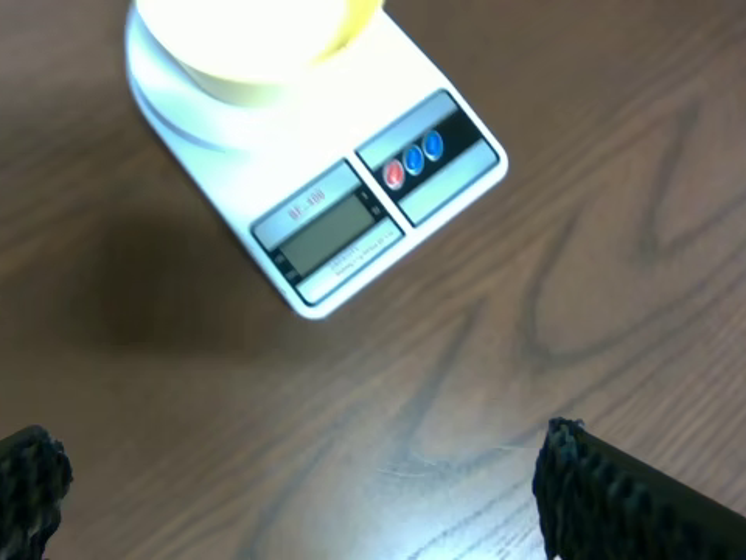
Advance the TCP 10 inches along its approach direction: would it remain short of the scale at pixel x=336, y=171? no
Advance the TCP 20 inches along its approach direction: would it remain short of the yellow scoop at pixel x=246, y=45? no
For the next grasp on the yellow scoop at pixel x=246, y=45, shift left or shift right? The yellow scoop at pixel x=246, y=45 lies to the gripper's left.
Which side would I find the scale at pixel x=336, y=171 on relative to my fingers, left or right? In the photo, the scale at pixel x=336, y=171 is found to the right of the gripper.
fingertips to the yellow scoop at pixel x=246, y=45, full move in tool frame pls In the end effector's frame, the offset from the fingertips to the yellow scoop at pixel x=246, y=45 is 1.2 inches to the left, 2.6 inches up and 9.0 inches forward.
